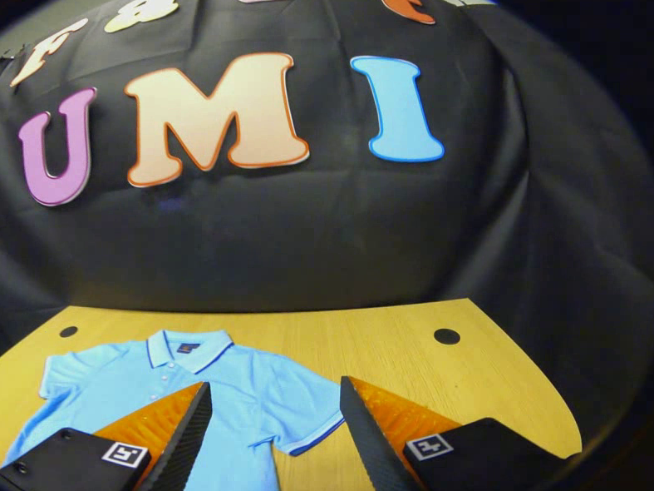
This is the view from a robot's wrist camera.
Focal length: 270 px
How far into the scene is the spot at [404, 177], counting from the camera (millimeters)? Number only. 521
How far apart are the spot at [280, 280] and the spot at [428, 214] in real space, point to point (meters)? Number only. 0.358
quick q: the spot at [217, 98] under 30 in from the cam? yep
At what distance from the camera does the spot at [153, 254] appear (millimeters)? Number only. 467
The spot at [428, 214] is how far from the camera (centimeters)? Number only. 55.4
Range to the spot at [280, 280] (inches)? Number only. 21.1
